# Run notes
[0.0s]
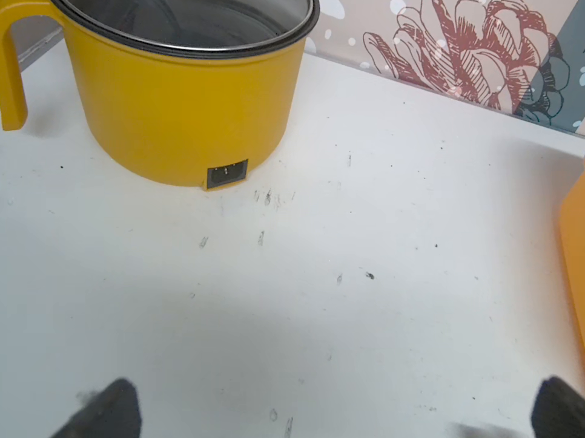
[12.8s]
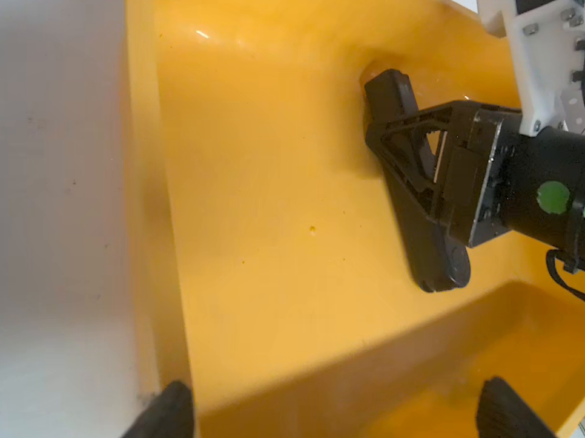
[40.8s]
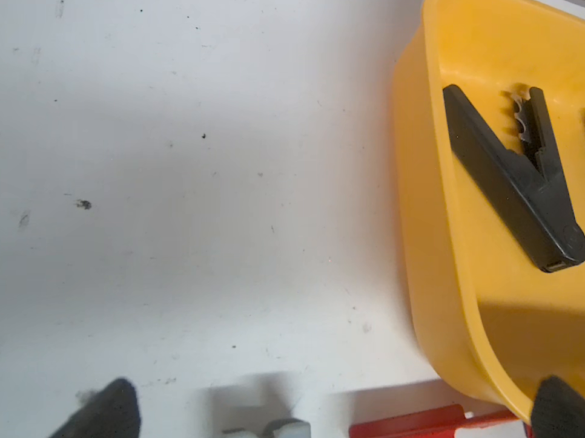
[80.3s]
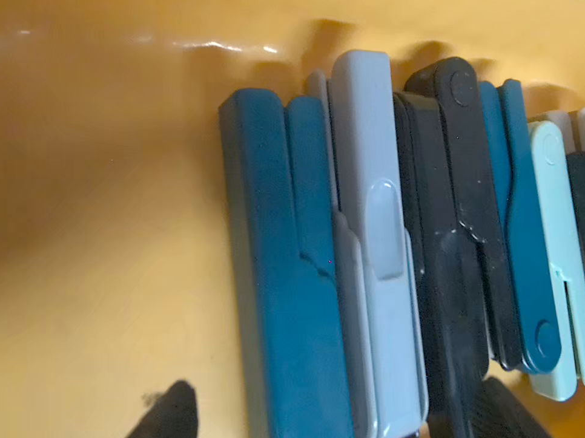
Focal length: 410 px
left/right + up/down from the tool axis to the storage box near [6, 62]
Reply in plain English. 103 millimeters left and 57 millimeters up, roughly.
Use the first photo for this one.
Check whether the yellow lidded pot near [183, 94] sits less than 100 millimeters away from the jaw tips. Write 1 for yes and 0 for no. 0
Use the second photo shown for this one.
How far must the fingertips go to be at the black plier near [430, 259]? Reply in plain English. Roughly 177 millimeters.
